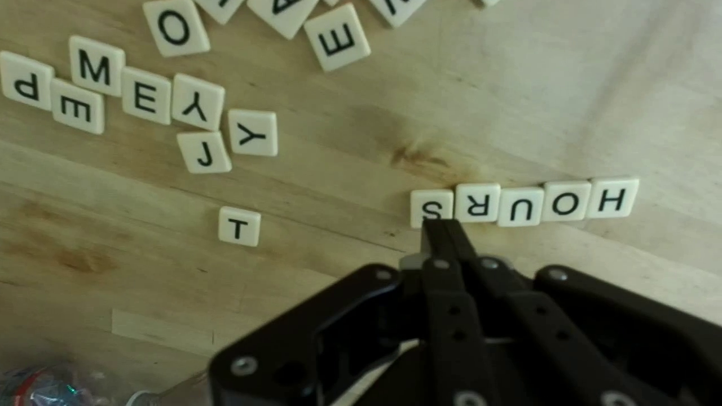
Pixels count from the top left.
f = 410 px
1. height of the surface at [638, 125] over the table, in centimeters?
0.0 cm.
